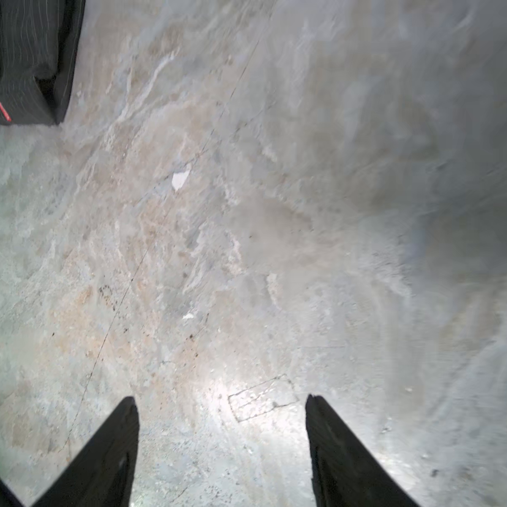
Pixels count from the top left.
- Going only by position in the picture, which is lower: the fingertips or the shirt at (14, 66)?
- the fingertips
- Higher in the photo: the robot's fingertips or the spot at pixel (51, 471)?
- the robot's fingertips
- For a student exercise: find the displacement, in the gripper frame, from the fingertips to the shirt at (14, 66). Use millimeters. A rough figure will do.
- left: 241mm; up: 118mm; forward: 338mm
